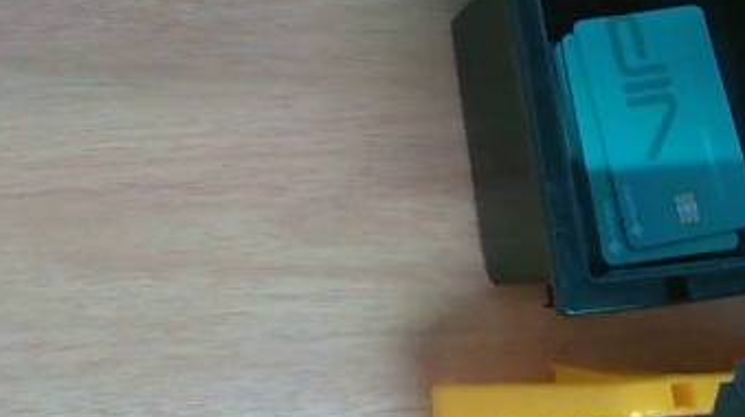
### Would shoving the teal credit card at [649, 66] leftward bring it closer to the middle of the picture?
yes

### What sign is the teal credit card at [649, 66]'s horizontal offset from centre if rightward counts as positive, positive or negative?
positive

